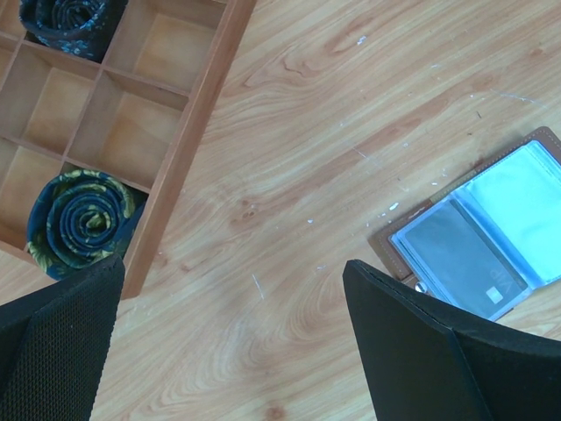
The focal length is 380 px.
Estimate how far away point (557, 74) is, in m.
0.310
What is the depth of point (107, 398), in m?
0.330
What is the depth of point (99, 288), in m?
0.123
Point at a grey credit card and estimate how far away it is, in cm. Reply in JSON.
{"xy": [465, 265], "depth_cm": 28.9}
